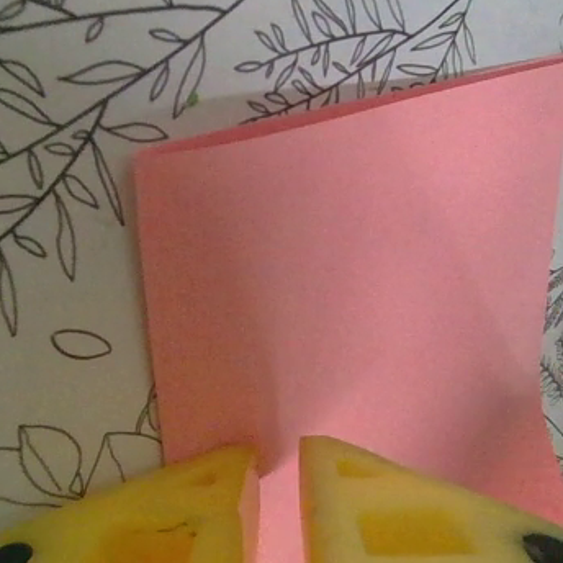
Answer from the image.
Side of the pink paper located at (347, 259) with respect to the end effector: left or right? Right
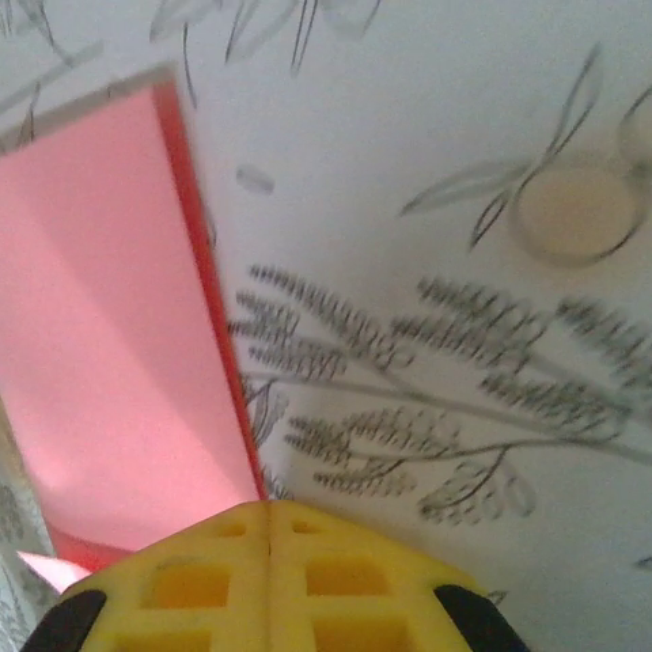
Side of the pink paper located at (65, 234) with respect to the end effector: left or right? Left
